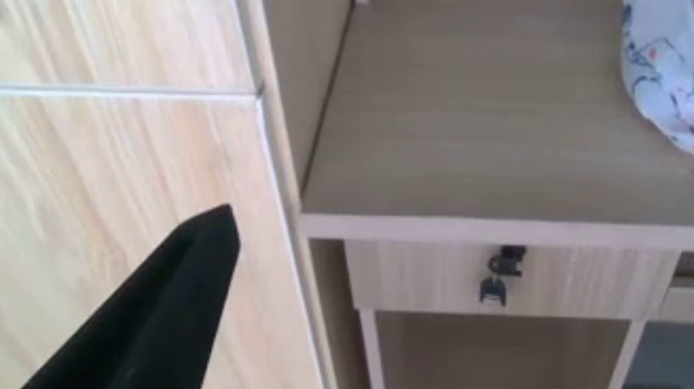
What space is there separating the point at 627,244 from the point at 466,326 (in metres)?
0.565

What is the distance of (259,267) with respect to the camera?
1.858 ft

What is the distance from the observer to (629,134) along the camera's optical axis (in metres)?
0.552

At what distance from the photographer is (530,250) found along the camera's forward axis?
0.525 m

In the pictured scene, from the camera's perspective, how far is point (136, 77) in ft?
1.504

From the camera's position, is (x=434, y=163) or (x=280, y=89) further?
(x=434, y=163)

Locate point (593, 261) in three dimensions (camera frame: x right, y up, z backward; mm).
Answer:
(196, -54, -531)

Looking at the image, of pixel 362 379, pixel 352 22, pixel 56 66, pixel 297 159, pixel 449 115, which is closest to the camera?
pixel 56 66

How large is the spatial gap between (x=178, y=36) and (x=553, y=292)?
346mm

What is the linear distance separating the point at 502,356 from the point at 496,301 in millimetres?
463

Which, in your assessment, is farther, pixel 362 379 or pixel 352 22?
pixel 362 379

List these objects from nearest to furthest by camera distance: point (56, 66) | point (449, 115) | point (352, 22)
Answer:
point (56, 66)
point (449, 115)
point (352, 22)

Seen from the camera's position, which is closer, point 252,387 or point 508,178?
point 508,178

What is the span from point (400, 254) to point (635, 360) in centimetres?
71.1

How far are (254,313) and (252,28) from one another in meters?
0.268

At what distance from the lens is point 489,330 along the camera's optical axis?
1030 mm

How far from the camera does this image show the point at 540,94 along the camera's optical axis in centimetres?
59.6

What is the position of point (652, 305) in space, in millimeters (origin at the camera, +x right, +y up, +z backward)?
(262, -96, -563)

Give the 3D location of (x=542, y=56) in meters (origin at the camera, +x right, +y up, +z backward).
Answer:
(0.180, 0.126, -0.632)

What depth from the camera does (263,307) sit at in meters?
0.604

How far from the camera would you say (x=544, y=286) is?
0.556m

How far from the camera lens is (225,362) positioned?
672 millimetres

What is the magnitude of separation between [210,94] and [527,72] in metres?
0.296
